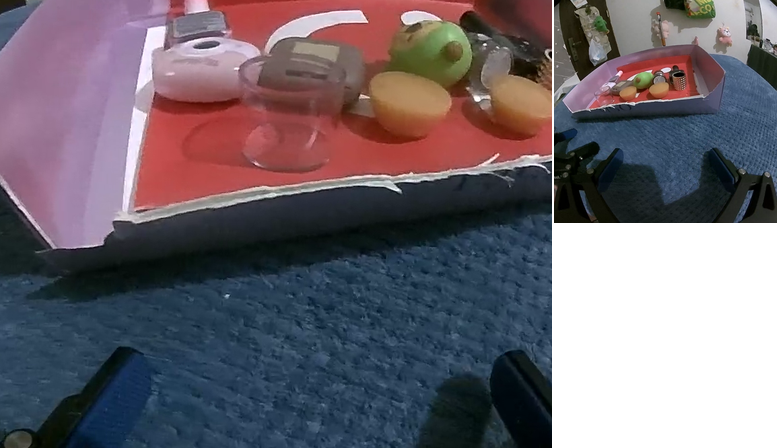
1. Is the shallow cardboard box at x=388, y=210 nearer to the point the photo was taken from than the green toy at x=430, y=51?
Yes
2. Give me the depth of the blue cloth at x=321, y=289. Answer in meters.
0.129
3. Which of the brown case at x=314, y=65 and the surface at x=529, y=187 is at the front, depth-wise?
surface at x=529, y=187
4. Which of these two is further from the camera: the pink round case at x=200, y=69, the surface at x=499, y=252?
pink round case at x=200, y=69
5. Do you think the surface at x=243, y=222 or the surface at x=318, y=28 is closer to the camera?
surface at x=243, y=222
6. Which object, the surface at x=460, y=191 or the surface at x=232, y=84, has more distance to the camera?
surface at x=232, y=84
7. How far is the surface at x=367, y=204 from me, looking through this camera in meters?
0.115
